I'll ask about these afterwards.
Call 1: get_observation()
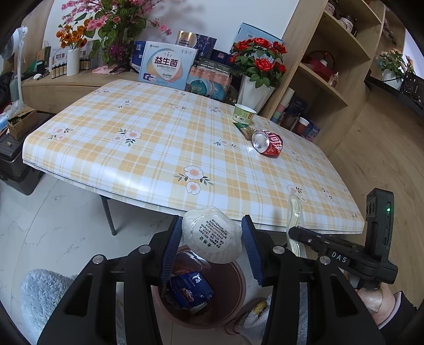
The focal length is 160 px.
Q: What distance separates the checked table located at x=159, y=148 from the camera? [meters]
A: Along the camera's viewing axis, the checked table located at x=159, y=148 is 0.336 m out.
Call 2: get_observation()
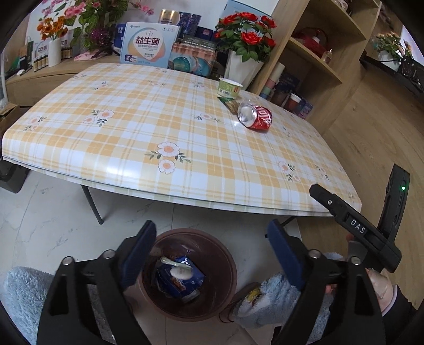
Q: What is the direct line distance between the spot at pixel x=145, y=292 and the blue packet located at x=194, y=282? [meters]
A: The direct distance between the spot at pixel x=145, y=292 and the blue packet located at x=194, y=282 works out to 0.260 m.
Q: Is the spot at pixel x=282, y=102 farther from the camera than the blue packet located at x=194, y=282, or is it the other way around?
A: For the spot at pixel x=282, y=102 versus the blue packet located at x=194, y=282, the deeper object is the spot at pixel x=282, y=102.
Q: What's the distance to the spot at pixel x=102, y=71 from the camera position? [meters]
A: In this image, the depth of the spot at pixel x=102, y=71 is roughly 0.420 m.
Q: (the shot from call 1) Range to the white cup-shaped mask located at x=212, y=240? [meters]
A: Along the camera's viewing axis, the white cup-shaped mask located at x=212, y=240 is 0.127 m out.
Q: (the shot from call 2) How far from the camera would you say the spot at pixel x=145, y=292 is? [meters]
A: The spot at pixel x=145, y=292 is at a depth of 0.284 m.
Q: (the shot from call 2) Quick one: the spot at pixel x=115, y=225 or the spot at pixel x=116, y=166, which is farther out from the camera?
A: Of the spot at pixel x=116, y=166 and the spot at pixel x=115, y=225, the one with the larger depth is the spot at pixel x=115, y=225.
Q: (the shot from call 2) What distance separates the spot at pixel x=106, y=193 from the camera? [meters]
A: From the lens, the spot at pixel x=106, y=193 is about 0.658 m away.
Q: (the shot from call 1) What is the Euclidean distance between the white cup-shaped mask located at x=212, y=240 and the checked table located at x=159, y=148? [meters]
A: distance from the white cup-shaped mask located at x=212, y=240 to the checked table located at x=159, y=148 is roughly 0.263 m
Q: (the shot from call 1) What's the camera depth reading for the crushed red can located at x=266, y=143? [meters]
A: The crushed red can located at x=266, y=143 is at a depth of 0.442 m.
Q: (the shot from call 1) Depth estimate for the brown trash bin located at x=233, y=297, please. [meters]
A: The camera depth at the brown trash bin located at x=233, y=297 is 0.405 m.
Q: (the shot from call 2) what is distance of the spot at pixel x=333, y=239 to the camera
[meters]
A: The distance between the lens and the spot at pixel x=333, y=239 is 0.657 m.
